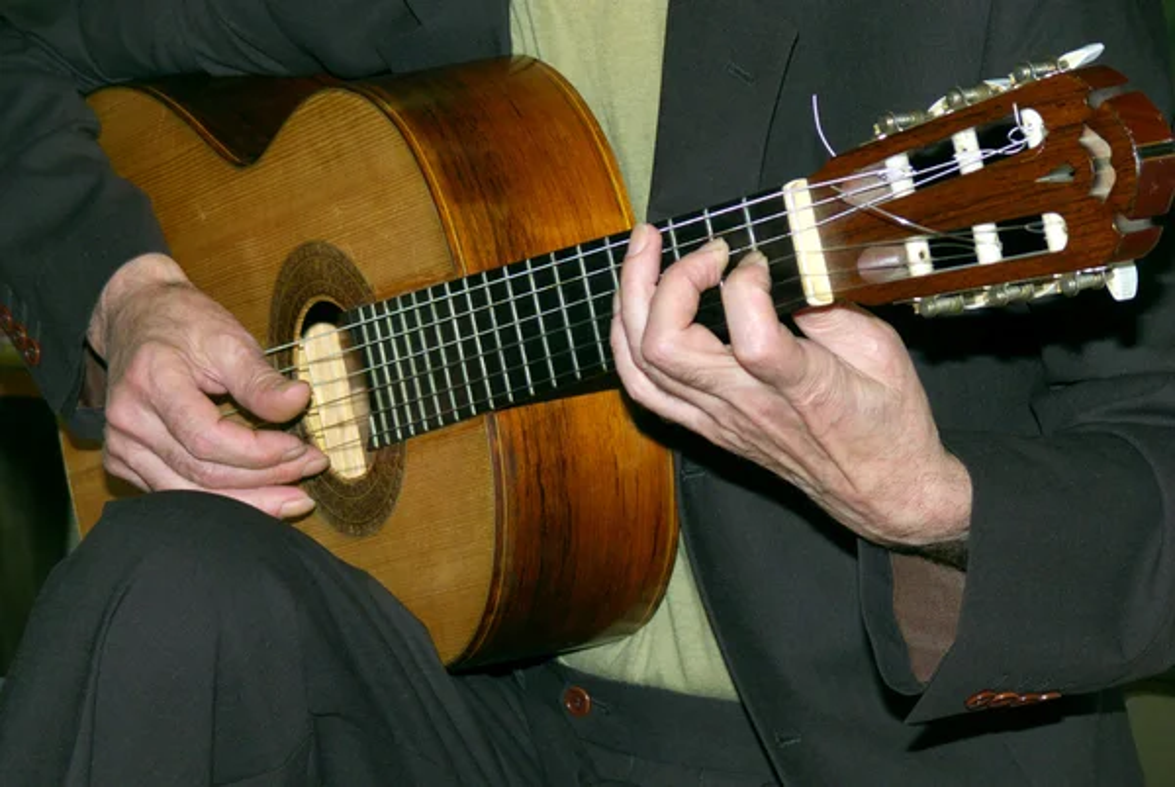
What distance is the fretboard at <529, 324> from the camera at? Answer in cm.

103.5 centimetres

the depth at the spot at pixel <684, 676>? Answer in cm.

111.6 centimetres

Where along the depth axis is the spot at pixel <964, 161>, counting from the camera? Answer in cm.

86.9 centimetres

